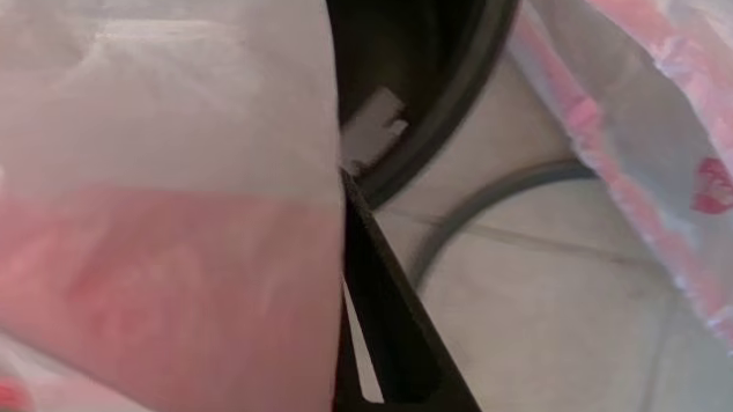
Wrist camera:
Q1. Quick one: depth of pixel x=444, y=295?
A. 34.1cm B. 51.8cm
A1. B

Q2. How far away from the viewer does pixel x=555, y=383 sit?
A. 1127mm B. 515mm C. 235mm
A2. B

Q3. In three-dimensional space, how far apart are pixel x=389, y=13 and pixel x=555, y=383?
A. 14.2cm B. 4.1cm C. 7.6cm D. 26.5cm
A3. D

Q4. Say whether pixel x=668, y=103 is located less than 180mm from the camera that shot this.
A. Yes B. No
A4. B

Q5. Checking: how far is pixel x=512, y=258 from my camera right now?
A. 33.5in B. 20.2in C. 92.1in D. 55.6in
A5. B

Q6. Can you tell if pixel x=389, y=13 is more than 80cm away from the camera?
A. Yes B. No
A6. B

